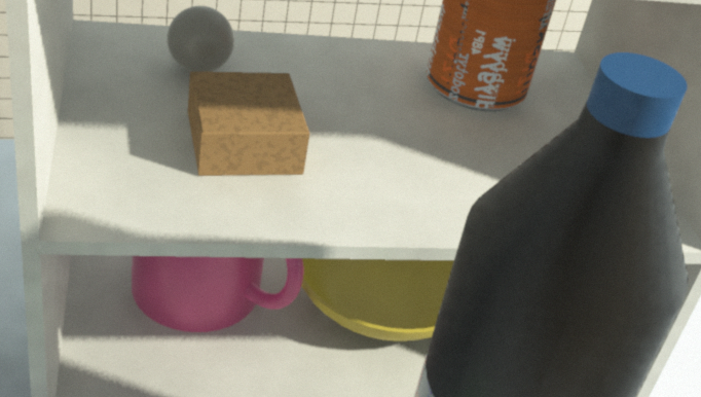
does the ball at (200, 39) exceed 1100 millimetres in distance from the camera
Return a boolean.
false
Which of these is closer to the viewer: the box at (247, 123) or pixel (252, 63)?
the box at (247, 123)
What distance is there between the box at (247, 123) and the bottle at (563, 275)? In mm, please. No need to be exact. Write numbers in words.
two hundred ten millimetres
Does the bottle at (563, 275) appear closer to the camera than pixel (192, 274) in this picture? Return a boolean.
true
